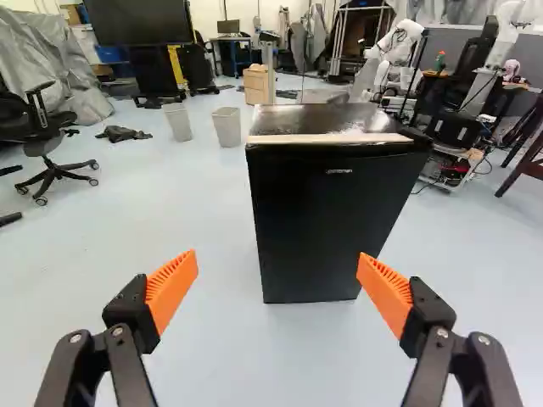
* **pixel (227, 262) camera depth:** 1.157 m
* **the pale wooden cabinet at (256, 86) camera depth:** 3.369 m
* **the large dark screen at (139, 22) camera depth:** 2.804 m
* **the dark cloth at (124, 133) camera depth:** 2.517 m
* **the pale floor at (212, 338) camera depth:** 0.862 m
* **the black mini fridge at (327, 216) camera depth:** 0.631 m
